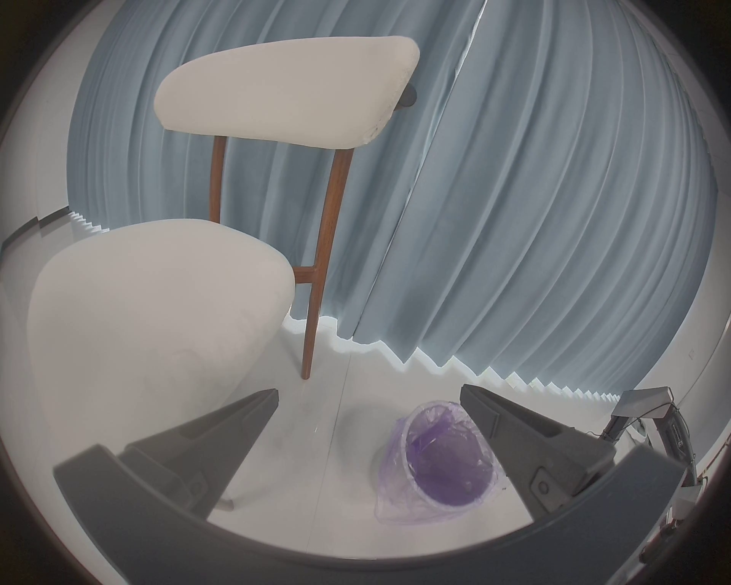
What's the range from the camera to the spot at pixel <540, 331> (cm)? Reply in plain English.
The spot at pixel <540, 331> has a depth from the camera of 66.9 cm.
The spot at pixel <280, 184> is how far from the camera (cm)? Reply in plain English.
In this image, the depth of the spot at pixel <280, 184> is roughly 49.4 cm.
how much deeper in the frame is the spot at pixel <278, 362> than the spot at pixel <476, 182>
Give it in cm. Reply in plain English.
The depth of the spot at pixel <278, 362> exceeds that of the spot at pixel <476, 182> by 13.8 cm.
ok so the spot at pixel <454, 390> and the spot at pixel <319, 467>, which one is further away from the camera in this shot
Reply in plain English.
Looking at the spot at pixel <454, 390> and the spot at pixel <319, 467>, the one further back is the spot at pixel <454, 390>.
